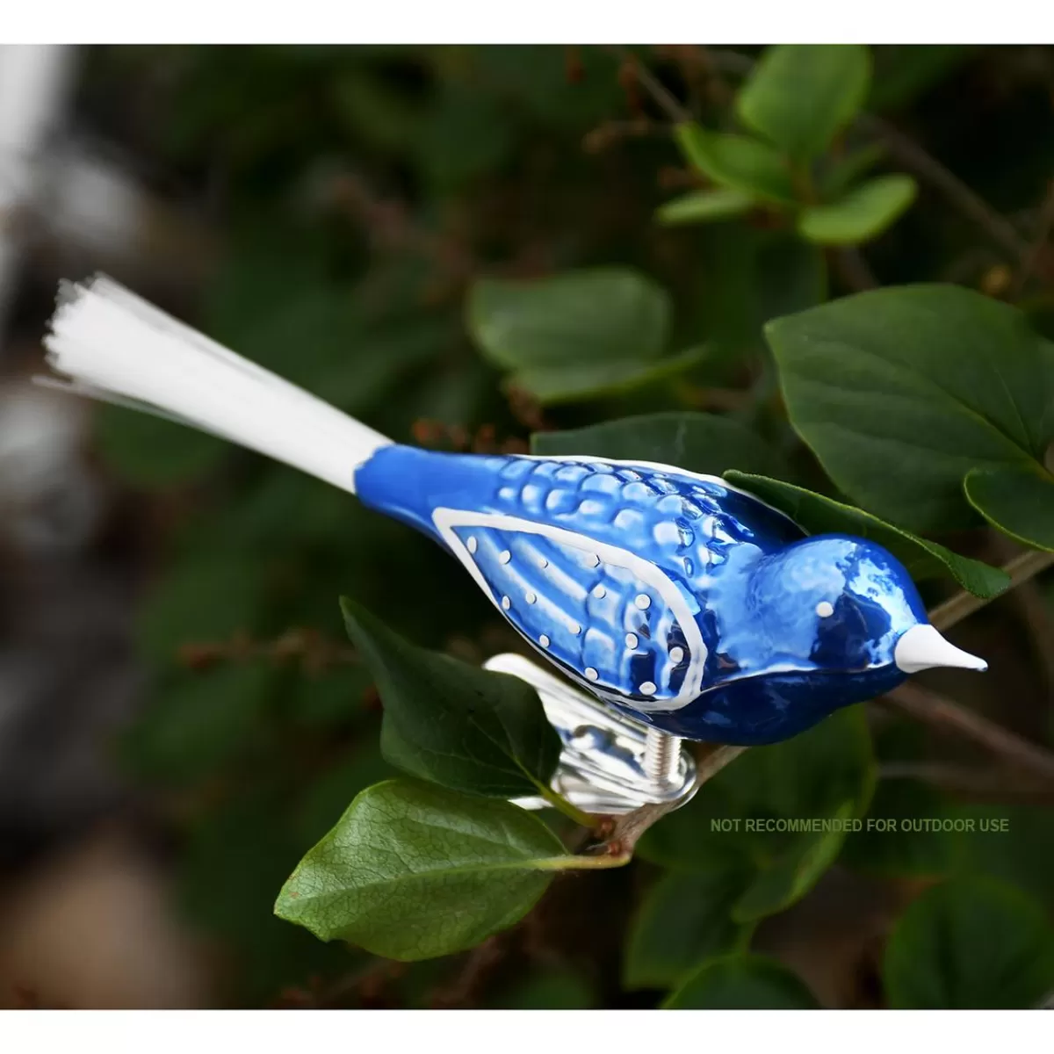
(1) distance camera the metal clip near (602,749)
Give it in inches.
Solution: 10.1 inches
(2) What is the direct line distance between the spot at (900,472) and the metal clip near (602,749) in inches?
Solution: 2.4 inches
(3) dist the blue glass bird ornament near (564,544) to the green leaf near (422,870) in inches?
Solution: 1.8 inches
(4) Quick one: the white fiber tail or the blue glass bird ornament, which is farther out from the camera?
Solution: the white fiber tail
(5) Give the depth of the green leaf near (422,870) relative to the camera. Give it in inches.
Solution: 8.8 inches
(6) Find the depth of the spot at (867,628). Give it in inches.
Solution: 8.0 inches
